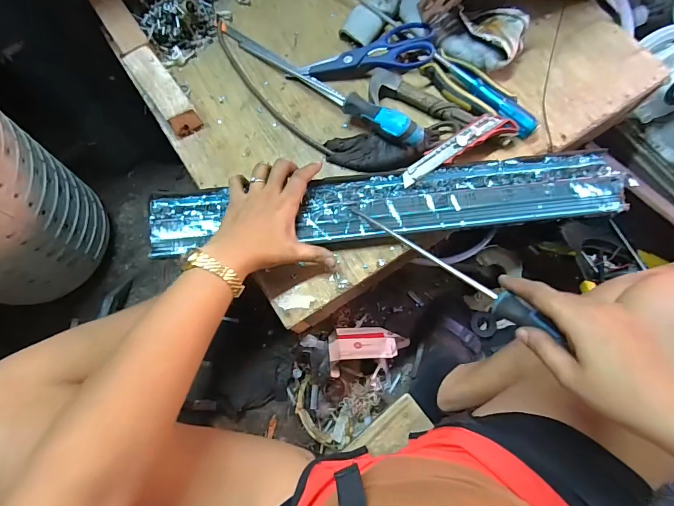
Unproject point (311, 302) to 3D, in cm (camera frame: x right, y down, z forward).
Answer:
(-3.1, 5.9, 44.8)

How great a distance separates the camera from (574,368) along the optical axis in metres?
0.27

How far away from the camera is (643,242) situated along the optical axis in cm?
64.7

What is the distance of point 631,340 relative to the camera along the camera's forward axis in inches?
10.08

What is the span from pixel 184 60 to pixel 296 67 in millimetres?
160

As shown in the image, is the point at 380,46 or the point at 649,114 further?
the point at 649,114

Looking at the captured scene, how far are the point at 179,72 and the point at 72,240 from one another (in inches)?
14.33

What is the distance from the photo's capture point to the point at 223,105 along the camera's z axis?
527mm

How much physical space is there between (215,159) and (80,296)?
1.721ft

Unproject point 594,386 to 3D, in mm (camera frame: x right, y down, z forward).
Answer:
(175, 91, 257)

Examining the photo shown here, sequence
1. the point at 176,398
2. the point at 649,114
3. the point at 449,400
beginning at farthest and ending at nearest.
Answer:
the point at 649,114 → the point at 449,400 → the point at 176,398

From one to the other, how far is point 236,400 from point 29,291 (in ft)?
1.36

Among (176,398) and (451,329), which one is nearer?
(176,398)

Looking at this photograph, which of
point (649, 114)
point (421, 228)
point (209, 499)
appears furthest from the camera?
point (649, 114)

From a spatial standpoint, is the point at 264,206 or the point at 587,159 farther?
the point at 587,159

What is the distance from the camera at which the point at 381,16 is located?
1.778 feet

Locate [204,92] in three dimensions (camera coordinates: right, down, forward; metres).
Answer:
(-0.186, -0.226, 0.530)

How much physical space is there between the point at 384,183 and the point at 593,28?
415mm

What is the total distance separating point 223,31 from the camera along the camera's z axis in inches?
21.90

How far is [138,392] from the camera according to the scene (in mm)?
272

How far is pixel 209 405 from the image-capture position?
69.9cm

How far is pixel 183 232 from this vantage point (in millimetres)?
446

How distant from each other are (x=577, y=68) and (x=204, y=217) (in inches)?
21.90
